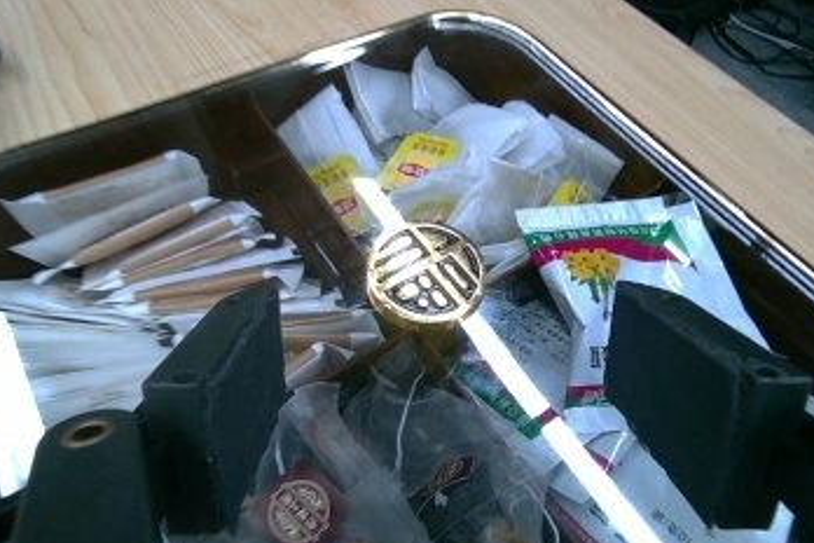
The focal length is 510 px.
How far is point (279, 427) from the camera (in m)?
0.142
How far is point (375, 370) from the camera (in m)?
0.157
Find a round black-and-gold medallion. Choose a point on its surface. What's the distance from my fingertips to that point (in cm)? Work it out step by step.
Where the fingertips would meet: at (441, 317), depth ≈ 11.2 cm
Round black-and-gold medallion: at (424, 260), depth ≈ 13.8 cm
Forward = object depth − fingertip depth = 13.8 − 11.2 = 2.6 cm
Right of the fingertips ≈ -0.2 cm
Down from the fingertips ≈ -1.3 cm
Total distance = √(forward² + right² + down²) = √(2.6² + (-0.2)² + (-1.3)²) = 2.9 cm
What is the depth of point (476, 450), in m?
0.141
